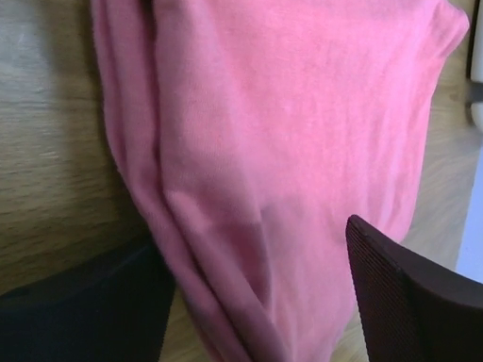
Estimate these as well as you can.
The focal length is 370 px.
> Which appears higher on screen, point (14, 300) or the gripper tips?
The gripper tips.
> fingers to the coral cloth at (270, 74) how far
6.0 centimeters.
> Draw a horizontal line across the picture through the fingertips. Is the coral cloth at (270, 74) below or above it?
Above.
